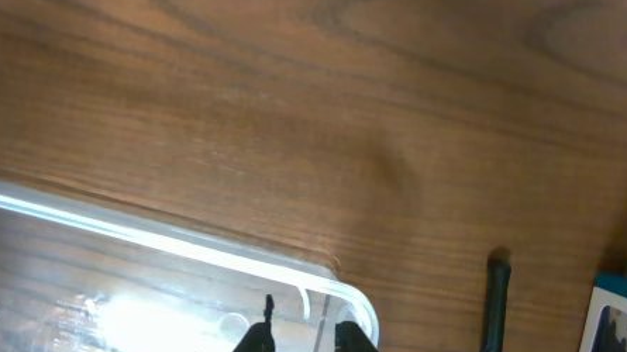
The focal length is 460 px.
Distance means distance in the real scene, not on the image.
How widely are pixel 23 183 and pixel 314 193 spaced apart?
184mm

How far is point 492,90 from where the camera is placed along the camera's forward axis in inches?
11.46

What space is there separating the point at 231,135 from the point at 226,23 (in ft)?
0.23

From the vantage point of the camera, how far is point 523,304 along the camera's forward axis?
0.29m

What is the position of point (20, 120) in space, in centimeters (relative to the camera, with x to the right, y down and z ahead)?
(-18.4, -3.5, 28.3)

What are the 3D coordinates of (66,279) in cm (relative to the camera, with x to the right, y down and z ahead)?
(-15.7, 6.6, 28.4)

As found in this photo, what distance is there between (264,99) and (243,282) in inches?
4.57

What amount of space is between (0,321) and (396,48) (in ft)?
1.00

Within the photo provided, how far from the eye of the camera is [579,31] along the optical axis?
292mm

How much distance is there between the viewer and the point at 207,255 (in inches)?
11.26

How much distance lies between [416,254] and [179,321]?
0.16 meters

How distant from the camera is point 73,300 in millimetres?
284

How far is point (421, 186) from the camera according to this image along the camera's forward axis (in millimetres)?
290

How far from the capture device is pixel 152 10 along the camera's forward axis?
28.5cm

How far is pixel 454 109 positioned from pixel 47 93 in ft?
0.84

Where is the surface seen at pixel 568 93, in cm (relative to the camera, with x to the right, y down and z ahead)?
(16.1, -5.2, 29.2)

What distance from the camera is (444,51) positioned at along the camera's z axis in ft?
0.95

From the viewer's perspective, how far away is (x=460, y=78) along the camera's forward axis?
0.953 ft
